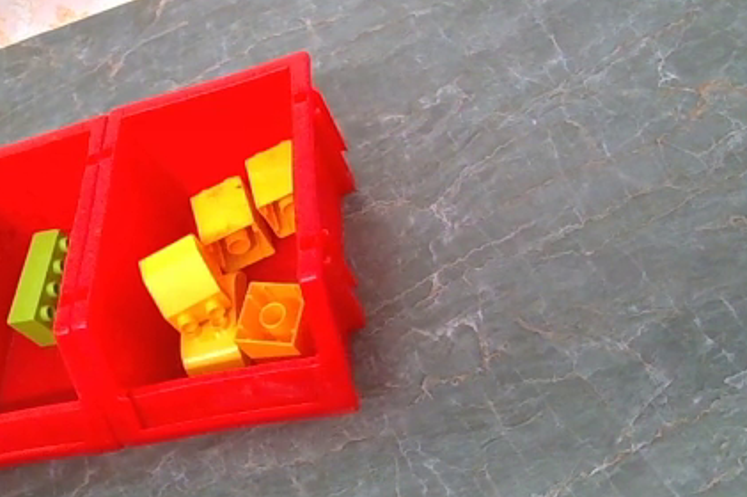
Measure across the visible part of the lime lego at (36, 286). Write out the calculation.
Physical span ≈ 6.7 cm
Opposite edges: (30, 338), (43, 230)
Span in pixels = √((43 − 30)² + (338 − 230)²) = 109 px
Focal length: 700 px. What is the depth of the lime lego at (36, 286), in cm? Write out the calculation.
Distance from the camera = focal length × physical span / span in pixels = 700 × 6.7 / 109 = 43.0 cm
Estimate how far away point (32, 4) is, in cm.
62.2
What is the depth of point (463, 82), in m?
0.420
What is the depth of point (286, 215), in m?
0.387
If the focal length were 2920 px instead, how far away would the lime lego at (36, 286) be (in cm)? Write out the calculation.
Distance from the camera = focal length × physical span / span in pixels = 2920 × 6.7 / 109 = 179.5 cm
